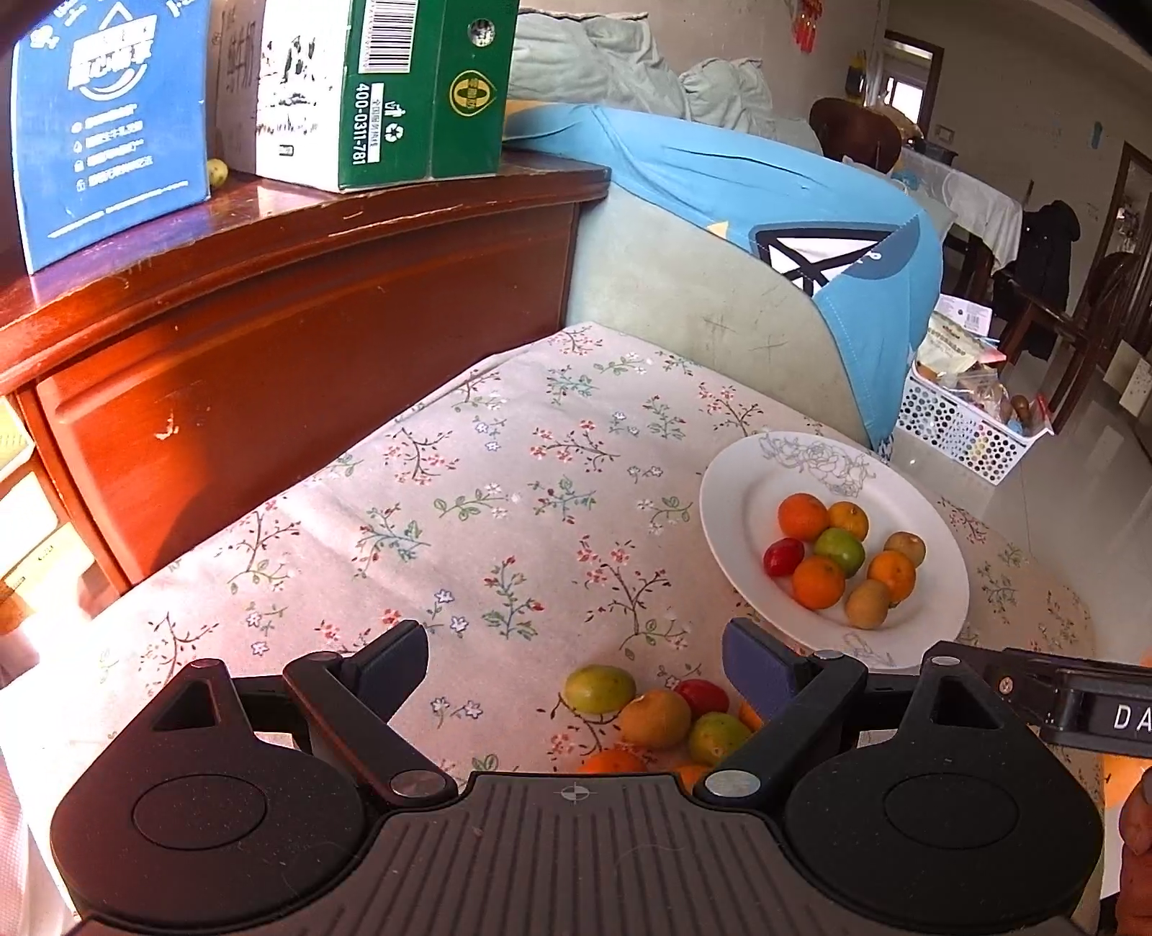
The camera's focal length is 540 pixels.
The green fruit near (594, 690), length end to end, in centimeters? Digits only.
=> 3.2
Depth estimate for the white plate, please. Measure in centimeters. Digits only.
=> 36.0
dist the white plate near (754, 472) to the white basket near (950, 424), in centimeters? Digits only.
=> 104.7
